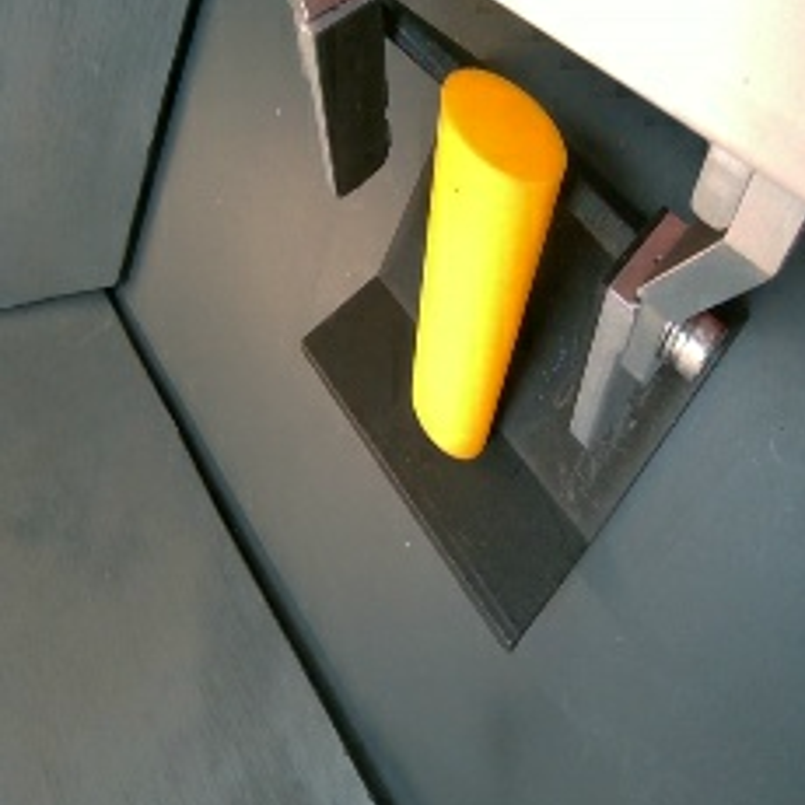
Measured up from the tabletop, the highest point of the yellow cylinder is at 8 cm.
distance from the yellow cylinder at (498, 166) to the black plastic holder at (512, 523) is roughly 11 cm
